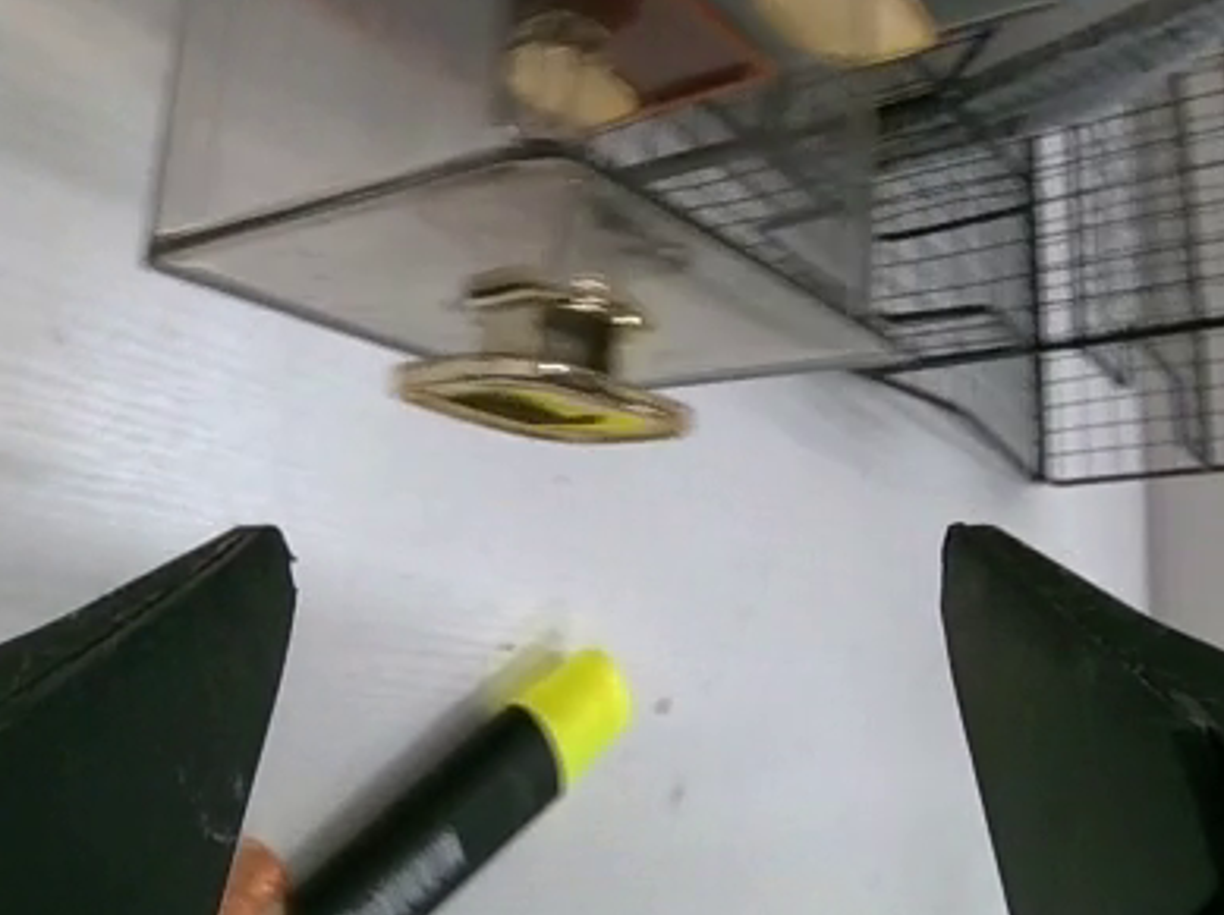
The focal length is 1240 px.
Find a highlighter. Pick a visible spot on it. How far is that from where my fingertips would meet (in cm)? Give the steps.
Where the fingertips would meet: pixel (605, 551), depth ≈ 14.9 cm
Highlighter: pixel (523, 759), depth ≈ 28.7 cm
Ahead = object depth - fingertip depth = 28.7 - 14.9 = 13.8 cm
Right of the fingertips ≈ -2.4 cm
Down from the fingertips ≈ 6.4 cm
Total distance = sqrt(ahead^2 + right^2 + down^2) = sqrt(13.8^2 + (-2.4)^2 + 6.4^2) = 15.4 cm
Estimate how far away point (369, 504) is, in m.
0.277
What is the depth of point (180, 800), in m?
0.115
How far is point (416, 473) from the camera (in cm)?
29.0
